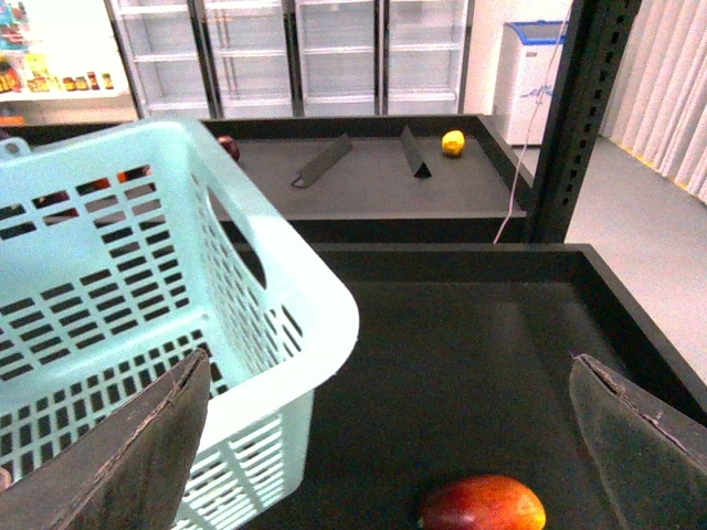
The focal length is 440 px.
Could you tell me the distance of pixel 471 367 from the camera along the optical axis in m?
0.61

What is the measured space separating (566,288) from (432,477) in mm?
437

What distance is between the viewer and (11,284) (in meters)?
0.34

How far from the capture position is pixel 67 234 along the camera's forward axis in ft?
1.14

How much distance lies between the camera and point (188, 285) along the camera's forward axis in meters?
0.44

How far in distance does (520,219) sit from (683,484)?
800 mm

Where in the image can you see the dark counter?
(497, 387)

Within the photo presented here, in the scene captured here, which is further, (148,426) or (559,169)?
(559,169)

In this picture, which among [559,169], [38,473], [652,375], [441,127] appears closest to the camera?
[38,473]

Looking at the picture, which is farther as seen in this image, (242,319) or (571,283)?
(571,283)

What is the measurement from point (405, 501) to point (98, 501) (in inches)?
17.50

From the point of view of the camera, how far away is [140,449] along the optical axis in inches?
2.82

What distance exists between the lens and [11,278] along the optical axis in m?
0.34

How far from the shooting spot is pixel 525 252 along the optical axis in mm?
742

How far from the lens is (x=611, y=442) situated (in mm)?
86

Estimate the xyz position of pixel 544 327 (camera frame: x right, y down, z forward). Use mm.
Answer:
(294, 88, 678)

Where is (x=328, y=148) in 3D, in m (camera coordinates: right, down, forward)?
(-0.071, -0.342, 1.233)

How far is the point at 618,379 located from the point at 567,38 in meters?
0.69
